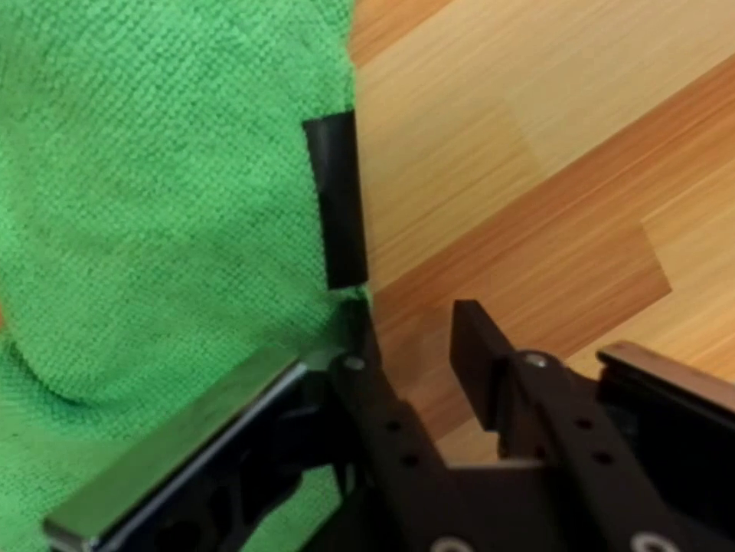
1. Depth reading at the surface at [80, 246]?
14.7 cm
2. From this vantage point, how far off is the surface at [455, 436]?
9.6 cm
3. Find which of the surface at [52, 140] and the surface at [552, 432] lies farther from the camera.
the surface at [52, 140]
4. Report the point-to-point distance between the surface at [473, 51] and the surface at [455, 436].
11.1 cm
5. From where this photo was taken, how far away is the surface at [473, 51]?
16.0 cm
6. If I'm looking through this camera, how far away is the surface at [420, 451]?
9.2 cm
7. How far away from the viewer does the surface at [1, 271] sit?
14.9 cm
